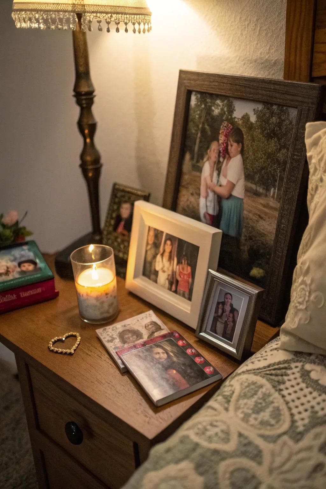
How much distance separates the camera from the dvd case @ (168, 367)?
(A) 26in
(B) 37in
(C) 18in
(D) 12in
B
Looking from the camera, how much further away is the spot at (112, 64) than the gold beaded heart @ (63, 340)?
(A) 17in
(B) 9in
B
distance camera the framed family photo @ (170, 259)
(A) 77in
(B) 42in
B
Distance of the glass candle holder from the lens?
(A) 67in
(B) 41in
B
